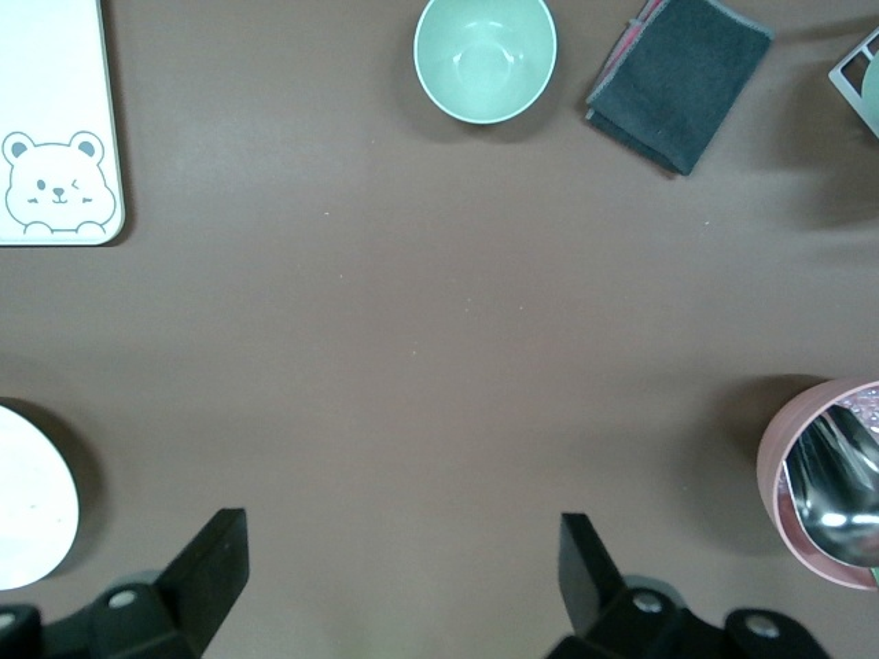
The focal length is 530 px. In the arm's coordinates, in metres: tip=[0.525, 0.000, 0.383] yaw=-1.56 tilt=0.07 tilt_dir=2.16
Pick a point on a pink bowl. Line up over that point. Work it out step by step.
Pink bowl: at (789, 424)
Going straight down, the gripper lands at: (451, 331)
Error right in the picture ≈ 0.302 m
Error up in the picture ≈ -0.074 m
Picture right, in the arm's axes = (cos(yaw), sin(yaw)) = (cos(-1.56), sin(-1.56)) = (0.011, -1.000)
Picture up, in the arm's axes = (-sin(yaw), cos(yaw)) = (1.000, 0.011)
Move = error right * picture right + error up * picture up = 0.302 * (0.011, -1.000) + (-0.074) * (1.000, 0.011) = (-0.071, -0.303) m
Target = tip + move = (0.525, 0.000) + (-0.071, -0.303) = (0.454, -0.303) m
Length of the move = sqrt((-0.071)^2 + (-0.303)^2) = 0.311 m
Lined up already (within 0.02 m)? 0.311 >= 0.02, so no
